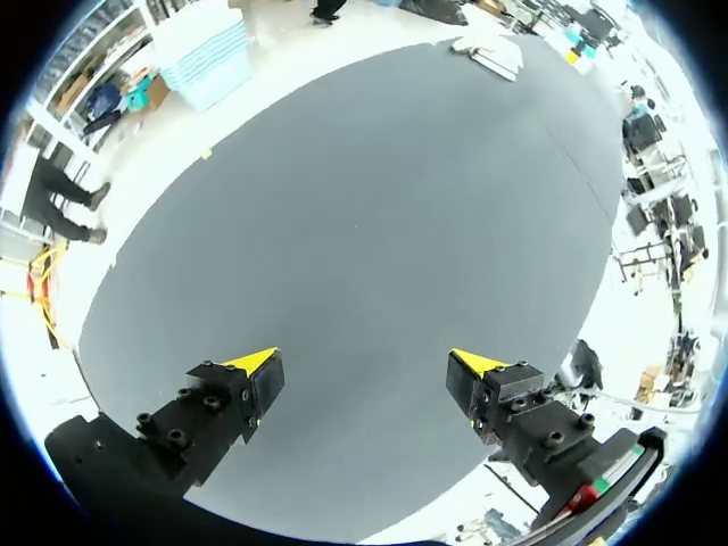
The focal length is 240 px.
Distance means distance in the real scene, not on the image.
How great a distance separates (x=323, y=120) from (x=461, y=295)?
1.114ft

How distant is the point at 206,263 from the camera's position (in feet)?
0.935

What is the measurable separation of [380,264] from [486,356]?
202mm

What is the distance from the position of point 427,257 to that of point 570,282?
0.305 metres

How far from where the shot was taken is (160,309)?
267 millimetres

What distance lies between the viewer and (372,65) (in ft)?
1.184

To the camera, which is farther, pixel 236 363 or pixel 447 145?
pixel 447 145

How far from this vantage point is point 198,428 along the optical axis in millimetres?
44

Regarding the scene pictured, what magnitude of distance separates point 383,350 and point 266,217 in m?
0.232

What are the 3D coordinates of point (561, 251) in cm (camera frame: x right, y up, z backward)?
(36.4, 3.6, -33.3)

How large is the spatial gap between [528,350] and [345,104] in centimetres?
50.6

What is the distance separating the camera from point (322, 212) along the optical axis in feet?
1.009

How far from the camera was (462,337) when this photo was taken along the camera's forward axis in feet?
0.979

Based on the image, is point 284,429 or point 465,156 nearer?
point 284,429

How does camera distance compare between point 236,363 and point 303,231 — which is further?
point 303,231

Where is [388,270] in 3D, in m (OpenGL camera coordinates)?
(0.031, 0.002, -0.304)

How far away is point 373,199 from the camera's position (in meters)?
0.315

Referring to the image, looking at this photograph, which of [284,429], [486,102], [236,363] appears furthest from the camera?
[486,102]

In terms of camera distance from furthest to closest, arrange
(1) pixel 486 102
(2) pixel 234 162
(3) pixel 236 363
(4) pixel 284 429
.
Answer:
(1) pixel 486 102, (2) pixel 234 162, (4) pixel 284 429, (3) pixel 236 363

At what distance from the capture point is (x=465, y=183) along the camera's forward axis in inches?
13.07

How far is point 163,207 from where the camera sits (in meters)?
0.289

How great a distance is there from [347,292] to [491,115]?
45.3 centimetres

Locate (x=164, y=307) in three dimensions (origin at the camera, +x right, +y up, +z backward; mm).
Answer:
(-301, -55, -268)
